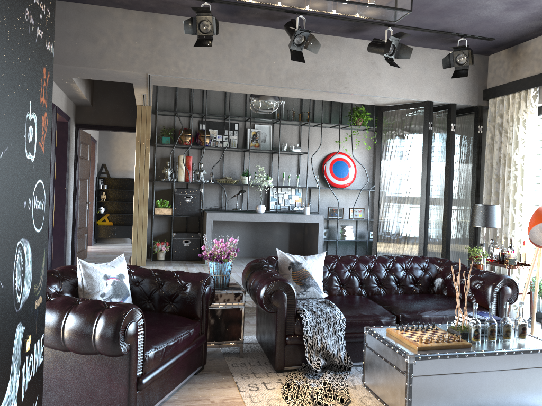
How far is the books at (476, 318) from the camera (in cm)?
369.5
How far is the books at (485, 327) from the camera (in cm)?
368.4
